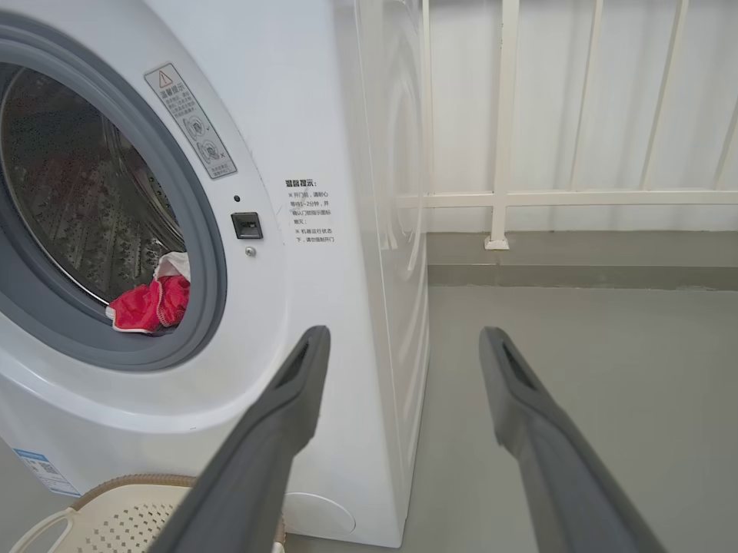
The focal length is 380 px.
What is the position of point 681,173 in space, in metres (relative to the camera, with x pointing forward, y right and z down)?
(1.093, 0.948, -0.315)

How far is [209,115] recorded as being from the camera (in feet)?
0.942

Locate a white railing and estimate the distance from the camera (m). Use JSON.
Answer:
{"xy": [593, 197], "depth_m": 1.130}

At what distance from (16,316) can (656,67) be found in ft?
4.843

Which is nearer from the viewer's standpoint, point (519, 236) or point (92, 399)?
point (92, 399)

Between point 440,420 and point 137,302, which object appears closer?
point 137,302

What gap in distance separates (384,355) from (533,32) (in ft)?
3.719

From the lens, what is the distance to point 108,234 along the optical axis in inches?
27.65

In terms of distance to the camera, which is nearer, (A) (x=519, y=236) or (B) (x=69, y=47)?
(B) (x=69, y=47)

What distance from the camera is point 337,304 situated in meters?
0.313

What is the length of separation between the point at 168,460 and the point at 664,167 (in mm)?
1432

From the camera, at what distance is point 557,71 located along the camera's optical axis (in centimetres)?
108.9

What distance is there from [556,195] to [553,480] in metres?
1.259

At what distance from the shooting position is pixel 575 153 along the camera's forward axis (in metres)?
1.121

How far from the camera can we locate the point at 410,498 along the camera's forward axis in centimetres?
56.7

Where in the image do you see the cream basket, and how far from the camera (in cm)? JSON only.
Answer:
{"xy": [124, 515], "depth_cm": 50.6}

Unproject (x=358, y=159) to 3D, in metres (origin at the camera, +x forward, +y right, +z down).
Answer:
(0.277, -0.007, -0.083)

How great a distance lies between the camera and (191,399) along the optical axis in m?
0.443

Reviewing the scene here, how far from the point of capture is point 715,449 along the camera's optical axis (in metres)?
0.572
